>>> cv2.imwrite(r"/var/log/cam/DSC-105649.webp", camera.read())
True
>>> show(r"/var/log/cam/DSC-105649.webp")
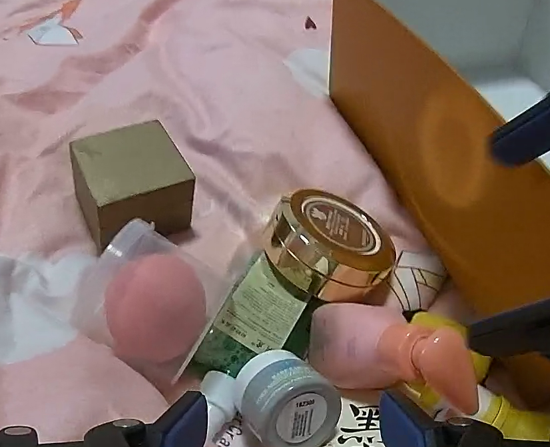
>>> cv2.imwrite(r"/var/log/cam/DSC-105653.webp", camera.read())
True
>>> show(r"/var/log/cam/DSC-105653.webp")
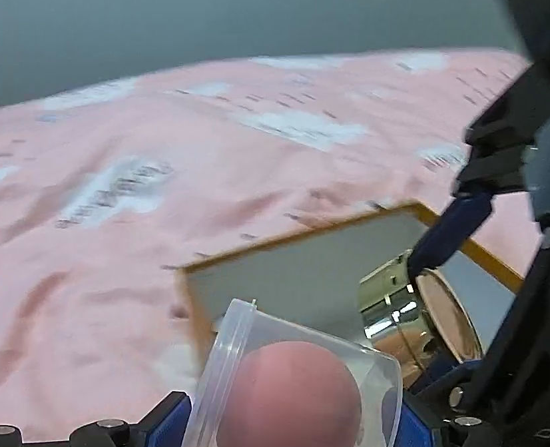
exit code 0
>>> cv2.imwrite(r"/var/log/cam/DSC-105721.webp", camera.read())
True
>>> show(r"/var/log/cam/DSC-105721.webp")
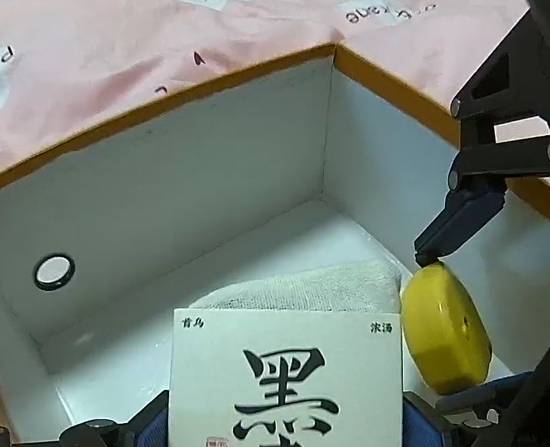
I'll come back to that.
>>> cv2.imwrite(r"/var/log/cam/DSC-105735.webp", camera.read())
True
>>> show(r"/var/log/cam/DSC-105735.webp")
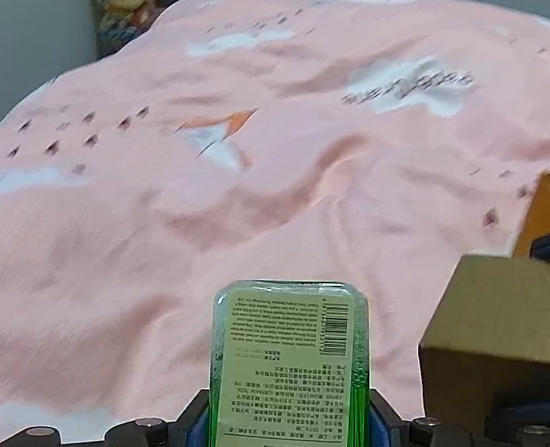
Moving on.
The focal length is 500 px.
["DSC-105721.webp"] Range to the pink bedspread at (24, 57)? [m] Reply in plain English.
About 0.440 m from the camera.

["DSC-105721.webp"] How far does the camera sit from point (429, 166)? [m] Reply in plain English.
Point (429, 166) sits about 0.239 m away.

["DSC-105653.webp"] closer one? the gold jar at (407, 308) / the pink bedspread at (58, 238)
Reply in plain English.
The gold jar is closer to the camera.

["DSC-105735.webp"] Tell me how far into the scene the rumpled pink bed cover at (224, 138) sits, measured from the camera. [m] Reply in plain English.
Approximately 0.486 m.

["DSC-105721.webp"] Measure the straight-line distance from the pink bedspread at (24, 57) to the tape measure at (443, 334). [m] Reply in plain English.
Roughly 0.470 m in a straight line.

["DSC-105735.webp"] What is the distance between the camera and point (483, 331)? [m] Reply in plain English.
0.137 m from the camera.

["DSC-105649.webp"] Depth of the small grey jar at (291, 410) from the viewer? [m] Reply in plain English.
Looks like 0.203 m.

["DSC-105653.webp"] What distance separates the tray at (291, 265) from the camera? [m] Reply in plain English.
Its depth is about 0.375 m.

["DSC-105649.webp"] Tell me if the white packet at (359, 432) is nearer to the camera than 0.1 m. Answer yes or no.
no

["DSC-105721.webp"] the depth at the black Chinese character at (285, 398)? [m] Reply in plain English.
Depth: 0.116 m.

